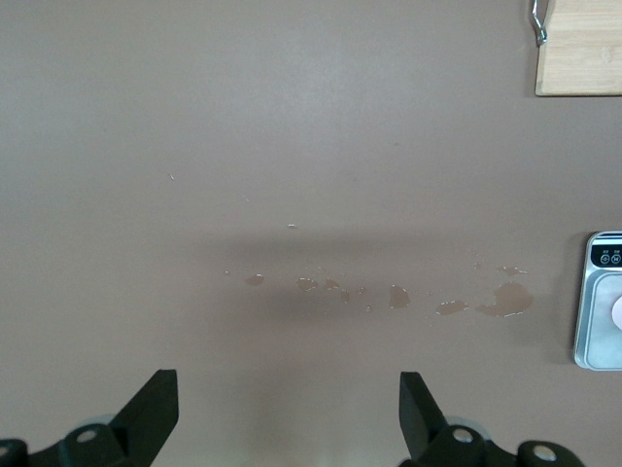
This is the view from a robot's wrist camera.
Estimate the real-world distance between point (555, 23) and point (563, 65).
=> 5.0 centimetres
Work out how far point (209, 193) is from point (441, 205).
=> 32.2 centimetres
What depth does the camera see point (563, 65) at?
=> 46.8 centimetres
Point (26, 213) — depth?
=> 53.5 centimetres
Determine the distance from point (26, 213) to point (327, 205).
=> 43.0 centimetres
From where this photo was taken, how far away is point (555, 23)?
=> 45.9 centimetres
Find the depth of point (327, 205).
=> 52.3 centimetres
